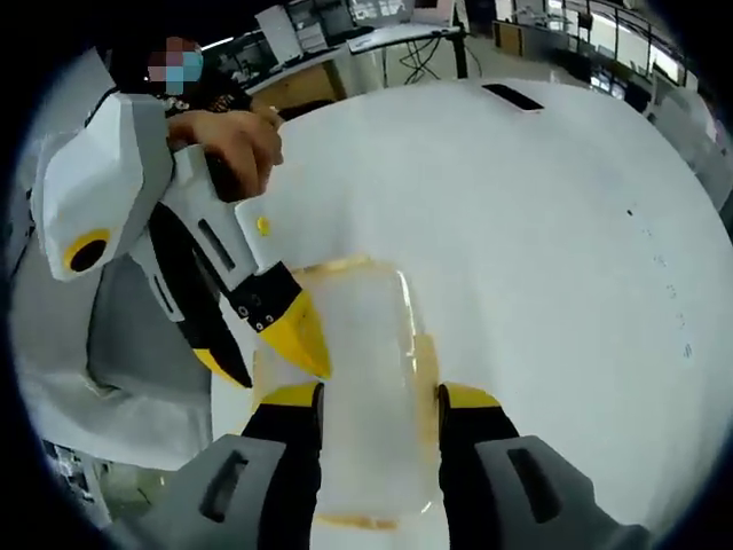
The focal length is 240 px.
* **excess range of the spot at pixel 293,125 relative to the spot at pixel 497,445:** 17 inches
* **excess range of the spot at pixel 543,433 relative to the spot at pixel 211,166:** 2 inches
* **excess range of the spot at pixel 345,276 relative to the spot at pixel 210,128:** 7 inches
